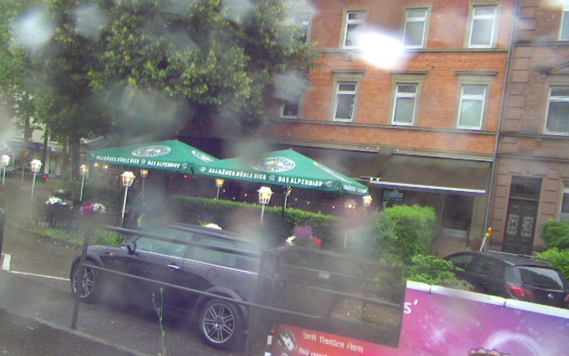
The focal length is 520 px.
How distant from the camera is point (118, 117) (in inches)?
728

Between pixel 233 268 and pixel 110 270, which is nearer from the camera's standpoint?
pixel 233 268

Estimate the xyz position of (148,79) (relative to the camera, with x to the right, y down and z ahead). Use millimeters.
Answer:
(-4738, -3283, 17804)

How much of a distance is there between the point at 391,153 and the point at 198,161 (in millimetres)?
11918

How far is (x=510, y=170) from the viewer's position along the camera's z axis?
2341 cm

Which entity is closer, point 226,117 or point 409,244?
point 409,244

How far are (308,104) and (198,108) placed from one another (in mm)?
7289

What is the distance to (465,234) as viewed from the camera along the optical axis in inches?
974

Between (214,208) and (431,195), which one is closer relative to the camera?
(214,208)

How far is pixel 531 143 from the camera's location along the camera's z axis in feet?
76.3

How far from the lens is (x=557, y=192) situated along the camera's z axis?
2278cm

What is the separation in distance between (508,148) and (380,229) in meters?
13.7

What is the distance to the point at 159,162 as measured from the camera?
1503 centimetres

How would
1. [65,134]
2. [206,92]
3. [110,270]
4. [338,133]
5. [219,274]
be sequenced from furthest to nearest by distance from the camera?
[338,133] → [65,134] → [206,92] → [110,270] → [219,274]

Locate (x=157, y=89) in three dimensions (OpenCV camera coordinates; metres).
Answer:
(-4.64, -3.08, 18.71)

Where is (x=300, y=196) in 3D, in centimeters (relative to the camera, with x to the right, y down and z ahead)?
(70, 93, 2659)

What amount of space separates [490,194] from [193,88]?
13.5 metres

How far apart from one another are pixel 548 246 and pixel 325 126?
442 inches

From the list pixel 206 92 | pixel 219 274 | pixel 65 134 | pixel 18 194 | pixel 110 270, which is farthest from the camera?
pixel 65 134

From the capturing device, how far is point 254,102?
2124 cm

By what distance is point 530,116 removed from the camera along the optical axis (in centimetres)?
2337

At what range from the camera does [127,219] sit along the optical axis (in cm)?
1651

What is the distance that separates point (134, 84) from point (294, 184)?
741 cm
